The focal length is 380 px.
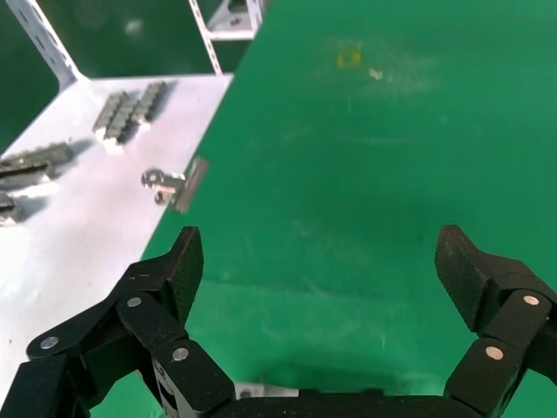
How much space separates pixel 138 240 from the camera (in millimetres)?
551

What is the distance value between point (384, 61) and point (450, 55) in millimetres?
87

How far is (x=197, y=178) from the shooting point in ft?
1.428

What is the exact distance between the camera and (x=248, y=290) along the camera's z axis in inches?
13.16

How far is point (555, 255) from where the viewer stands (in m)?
0.307

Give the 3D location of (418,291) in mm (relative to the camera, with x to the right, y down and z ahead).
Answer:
(116, 68, 308)

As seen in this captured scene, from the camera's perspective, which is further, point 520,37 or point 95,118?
point 95,118

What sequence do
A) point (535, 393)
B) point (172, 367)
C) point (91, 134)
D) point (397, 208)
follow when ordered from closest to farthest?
point (172, 367)
point (535, 393)
point (397, 208)
point (91, 134)

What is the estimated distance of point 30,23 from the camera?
0.793 metres

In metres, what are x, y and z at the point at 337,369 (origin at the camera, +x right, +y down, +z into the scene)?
(0.044, 0.120, 0.280)

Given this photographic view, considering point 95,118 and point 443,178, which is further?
point 95,118

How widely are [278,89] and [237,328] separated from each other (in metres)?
0.335

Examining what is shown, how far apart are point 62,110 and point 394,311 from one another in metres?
0.828

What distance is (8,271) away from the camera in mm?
550

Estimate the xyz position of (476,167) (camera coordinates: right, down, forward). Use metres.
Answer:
(0.202, -0.042, 0.379)

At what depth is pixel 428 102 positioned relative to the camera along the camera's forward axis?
1.485ft

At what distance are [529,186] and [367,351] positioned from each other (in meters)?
0.228

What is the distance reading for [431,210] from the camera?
0.356 m

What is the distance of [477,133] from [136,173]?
52.1 centimetres

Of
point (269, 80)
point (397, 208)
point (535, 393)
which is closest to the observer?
point (535, 393)

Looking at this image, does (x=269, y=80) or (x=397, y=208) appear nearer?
(x=397, y=208)

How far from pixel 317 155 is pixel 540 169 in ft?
0.743

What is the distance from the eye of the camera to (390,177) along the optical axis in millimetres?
390
